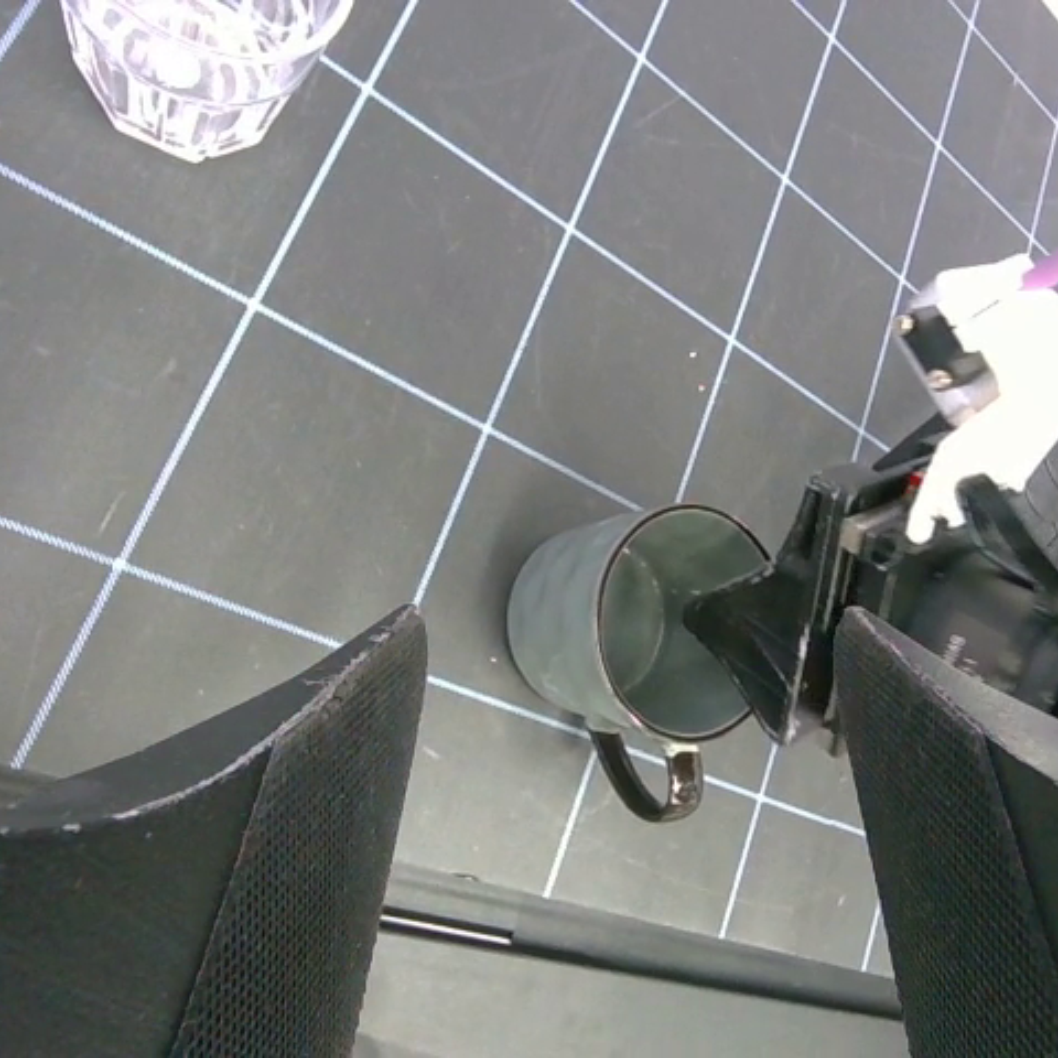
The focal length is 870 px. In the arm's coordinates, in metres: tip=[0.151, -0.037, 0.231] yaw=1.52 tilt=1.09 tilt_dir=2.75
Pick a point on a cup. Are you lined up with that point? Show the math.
Cup: at (598, 640)
Going straight down, the gripper lands at: (319, 635)
Gap right in the picture ≈ 0.076 m
Gap up in the picture ≈ -0.001 m
Picture right, in the arm's axes = (cos(yaw), sin(yaw)) = (cos(1.52), sin(1.52)) = (0.051, 0.999)
Picture up, in the arm's axes = (-sin(yaw), cos(yaw)) = (-0.999, 0.051)
Move = gap right × picture right + gap up × picture up = 0.076 × (0.051, 0.999) + (-0.001) × (-0.999, 0.051) = (0.005, 0.076) m
Target = tip + move = (0.151, -0.037) + (0.005, 0.076) = (0.156, 0.039) m
Length of the move = √(0.005² + 0.076²) = 0.076 m
Lined up (within 0.02 m)? 0.076 ≥ 0.02, so no
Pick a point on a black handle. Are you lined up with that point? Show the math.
Black handle: at (682, 759)
Going straight down, the gripper lands at: (319, 635)
Gap right in the picture ≈ 0.117 m
Gap up in the picture ≈ -0.047 m
Picture right, in the arm's axes = (cos(yaw), sin(yaw)) = (cos(1.52), sin(1.52)) = (0.051, 0.999)
Picture up, in the arm's axes = (-sin(yaw), cos(yaw)) = (-0.999, 0.051)
Move = gap right × picture right + gap up × picture up = 0.117 × (0.051, 0.999) + (-0.047) × (-0.999, 0.051) = (0.053, 0.114) m
Target = tip + move = (0.151, -0.037) + (0.053, 0.114) = (0.204, 0.077) m
Length of the move = √(0.053² + 0.114²) = 0.126 m
Lined up (within 0.02 m)? 0.126 ≥ 0.02, so no
